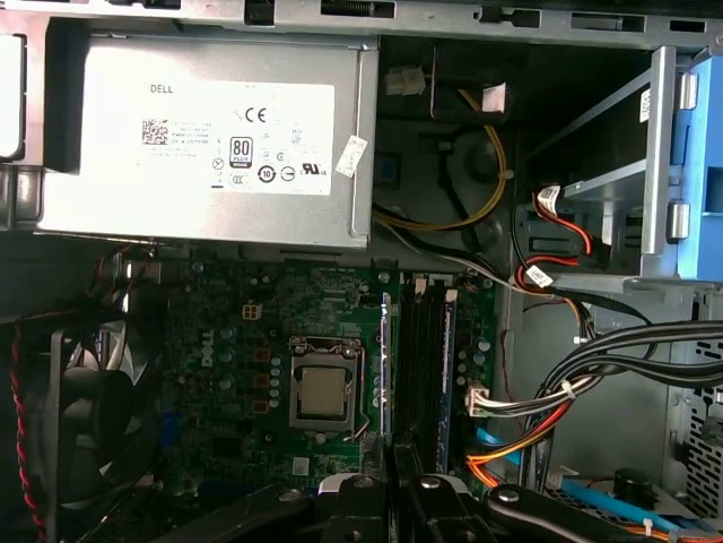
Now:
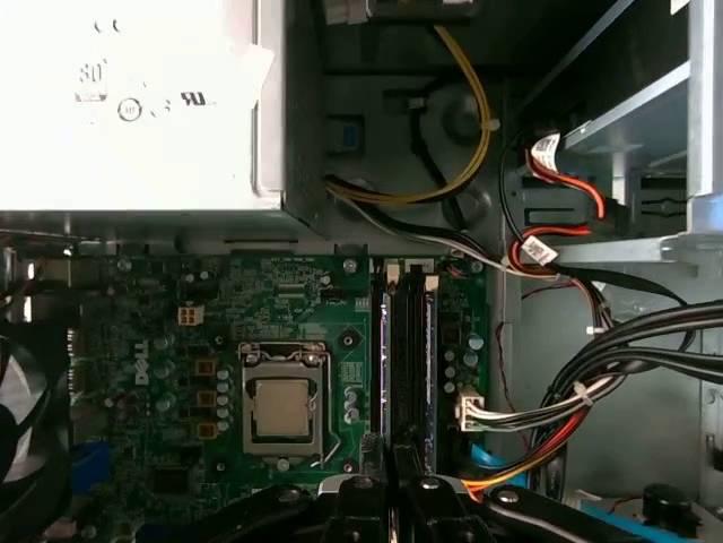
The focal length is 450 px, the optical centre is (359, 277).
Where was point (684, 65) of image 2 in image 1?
[643, 160]
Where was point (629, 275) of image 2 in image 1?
[609, 298]
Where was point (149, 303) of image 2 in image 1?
[216, 300]
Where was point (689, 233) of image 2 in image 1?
[641, 277]
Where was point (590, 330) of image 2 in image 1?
[576, 340]
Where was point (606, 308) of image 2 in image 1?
[590, 322]
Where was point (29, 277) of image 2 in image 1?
[128, 275]
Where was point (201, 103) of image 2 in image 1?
[316, 172]
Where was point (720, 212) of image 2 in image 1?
[665, 263]
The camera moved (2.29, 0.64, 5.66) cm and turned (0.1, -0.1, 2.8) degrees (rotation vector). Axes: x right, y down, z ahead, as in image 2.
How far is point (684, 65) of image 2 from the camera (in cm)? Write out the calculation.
Same point in image 1: (643, 160)
Lens distortion: small
Without the rotation = (643, 160) rotated by (-0.1, 0.1, -2.8) degrees = (638, 147)
Disparity in y = 147 - 65 = 82 px
Pixels from centre = 147 - 277 = -130 px
Depth = (focal length * move down - pixels from centre * move ahead) / disparity = (450 * 0.64 - (-130) * 5.66) / 82 = (288 - (-735.8)) / 82 = 1023.8 / 82 = 12.5 cm
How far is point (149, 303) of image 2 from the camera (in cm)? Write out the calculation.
Same point in image 1: (216, 300)
Lens distortion: small
Without the rotation = (216, 300) rotated by (-0.1, 0.1, -2.8) degrees = (218, 308)
Disparity in x = 218 - 149 = 69 px
Pixels from centre = 218 - 359 = -141 px
Depth = (focal length * move right - pixels from centre * move ahead) / disparity = (450 * 2.29 - (-141) * 5.66) / 69 = (1030.5 - (-798.06)) / 69 = 1828.56 / 69 = 26.5 cm
